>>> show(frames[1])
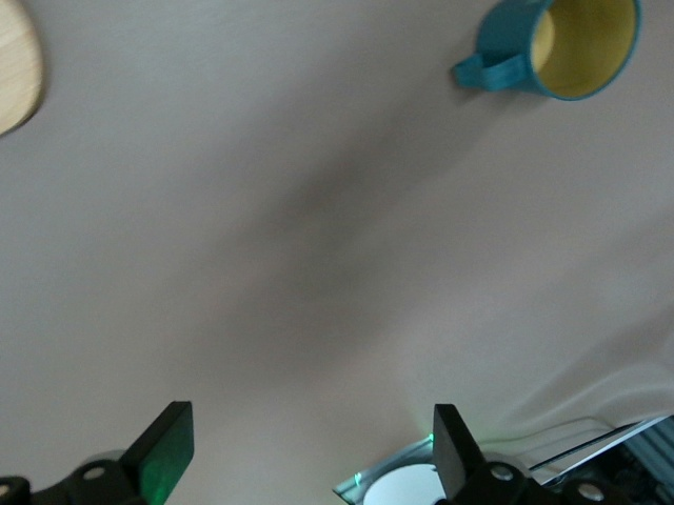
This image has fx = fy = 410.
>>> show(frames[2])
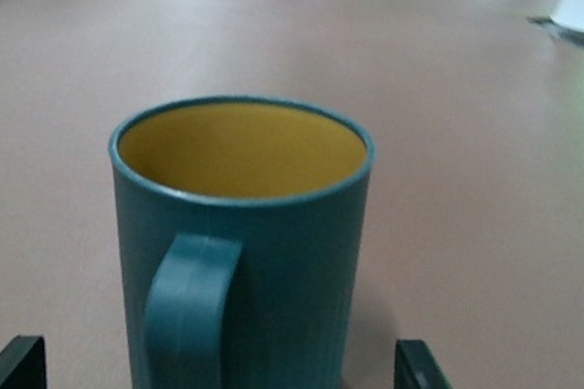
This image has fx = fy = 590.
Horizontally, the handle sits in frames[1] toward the right.
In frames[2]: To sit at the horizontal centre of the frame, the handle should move right.
